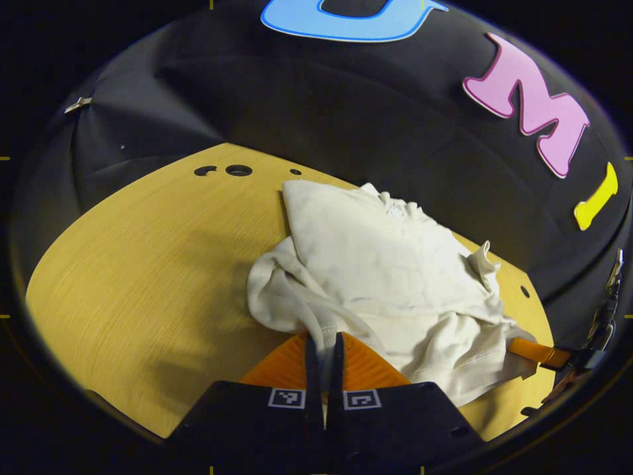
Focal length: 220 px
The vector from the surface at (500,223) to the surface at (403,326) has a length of 42.6 centimetres.
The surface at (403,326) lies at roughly 21.1 centimetres from the camera.
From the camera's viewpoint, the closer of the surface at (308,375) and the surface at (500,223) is the surface at (308,375).
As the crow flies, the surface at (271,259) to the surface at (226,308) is 7.2 centimetres.
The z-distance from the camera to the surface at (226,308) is 18.0 centimetres.
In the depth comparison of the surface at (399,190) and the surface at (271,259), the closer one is the surface at (271,259).
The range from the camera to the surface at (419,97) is 24.9 centimetres.
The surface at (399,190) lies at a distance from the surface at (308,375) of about 44.9 centimetres.
